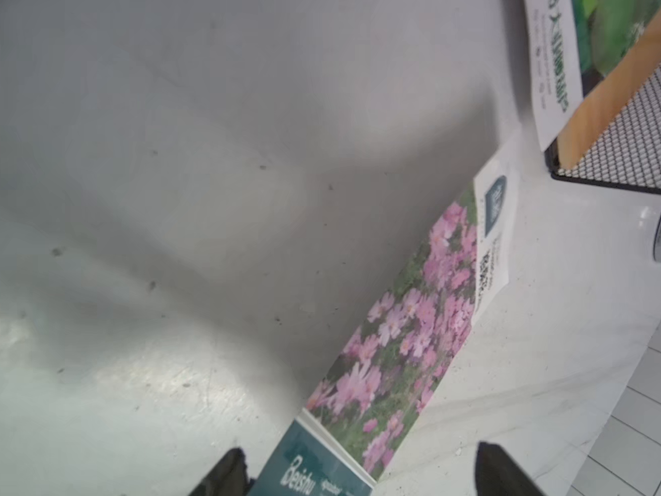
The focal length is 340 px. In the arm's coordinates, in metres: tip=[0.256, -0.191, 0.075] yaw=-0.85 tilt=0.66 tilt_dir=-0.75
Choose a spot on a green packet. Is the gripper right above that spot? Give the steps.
Green packet: pixel (350, 437)
Spot straight below the gripper: (260, 352)
Gap right in the picture ≈ 0.027 m
Gap up in the picture ≈ -0.039 m
Picture right, in the arm's axes = (cos(yaw), sin(yaw)) = (cos(-0.85), sin(-0.85)) = (0.660, -0.751)
Picture up, in the arm's axes = (-sin(yaw), cos(yaw)) = (0.751, 0.660)
Move = gap right × picture right + gap up × picture up = 0.027 × (0.660, -0.751) + (-0.039) × (0.751, 0.660) = (-0.011, -0.046) m
New position = tip + move = (0.256, -0.191) + (-0.011, -0.046) = (0.245, -0.237) m
Distance to move = √((-0.011)² + (-0.046)²) = 0.047 m
Lined up (within 0.02 m)? 0.047 ≥ 0.02, so no
